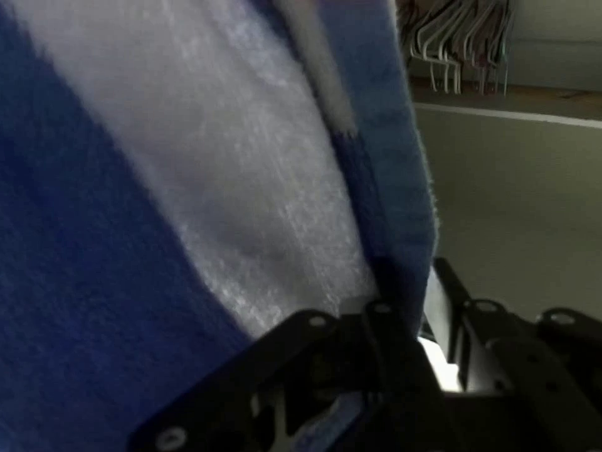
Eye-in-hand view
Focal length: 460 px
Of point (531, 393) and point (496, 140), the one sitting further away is point (496, 140).
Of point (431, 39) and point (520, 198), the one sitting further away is point (520, 198).
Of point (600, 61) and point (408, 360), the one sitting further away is point (600, 61).
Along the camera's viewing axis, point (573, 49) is 1.3 meters out.
